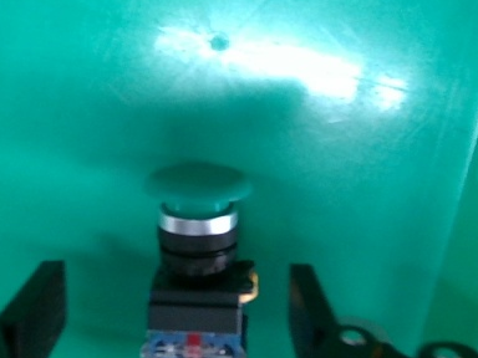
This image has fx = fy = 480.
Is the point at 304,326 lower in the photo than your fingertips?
Yes.
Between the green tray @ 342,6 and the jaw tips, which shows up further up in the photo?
The green tray @ 342,6.
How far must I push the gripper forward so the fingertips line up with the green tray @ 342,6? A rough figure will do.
3 centimeters.
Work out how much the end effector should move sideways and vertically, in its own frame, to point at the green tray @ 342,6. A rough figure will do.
6 centimeters to the right, 10 centimeters up.
